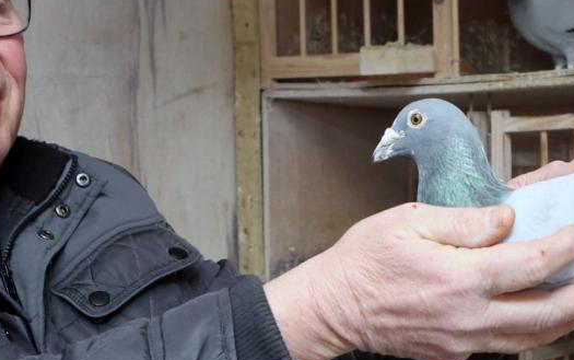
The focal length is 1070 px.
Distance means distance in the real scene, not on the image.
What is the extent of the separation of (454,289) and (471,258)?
0.03m

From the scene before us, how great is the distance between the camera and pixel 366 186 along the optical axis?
261 cm

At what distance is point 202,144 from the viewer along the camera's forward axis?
7.05 ft

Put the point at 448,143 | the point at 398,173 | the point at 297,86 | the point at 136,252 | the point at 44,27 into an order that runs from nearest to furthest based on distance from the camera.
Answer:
the point at 448,143 < the point at 136,252 < the point at 44,27 < the point at 297,86 < the point at 398,173

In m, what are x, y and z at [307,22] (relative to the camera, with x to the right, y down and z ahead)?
(0.05, -0.35, 2.42)

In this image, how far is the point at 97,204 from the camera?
124 cm

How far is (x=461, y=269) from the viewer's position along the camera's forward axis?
0.79 m

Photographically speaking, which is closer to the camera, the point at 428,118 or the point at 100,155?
the point at 428,118

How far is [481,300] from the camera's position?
809 mm

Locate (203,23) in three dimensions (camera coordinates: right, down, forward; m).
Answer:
(-0.17, -0.32, 2.15)

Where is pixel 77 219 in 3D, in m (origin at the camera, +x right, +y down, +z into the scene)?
(-0.24, 0.04, 1.20)

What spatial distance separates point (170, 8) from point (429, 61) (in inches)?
19.8

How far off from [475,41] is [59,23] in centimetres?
124

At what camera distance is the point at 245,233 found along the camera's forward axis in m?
2.25

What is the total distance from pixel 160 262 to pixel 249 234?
1.05m

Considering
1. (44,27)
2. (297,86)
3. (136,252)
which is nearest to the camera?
(136,252)

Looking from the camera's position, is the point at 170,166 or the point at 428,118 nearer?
the point at 428,118

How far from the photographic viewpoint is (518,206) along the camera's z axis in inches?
36.1

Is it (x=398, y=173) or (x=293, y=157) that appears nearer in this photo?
(x=293, y=157)

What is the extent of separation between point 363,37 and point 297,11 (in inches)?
9.9

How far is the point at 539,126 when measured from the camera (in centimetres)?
199

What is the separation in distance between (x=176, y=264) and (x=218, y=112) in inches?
40.0

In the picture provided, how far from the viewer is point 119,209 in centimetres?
124
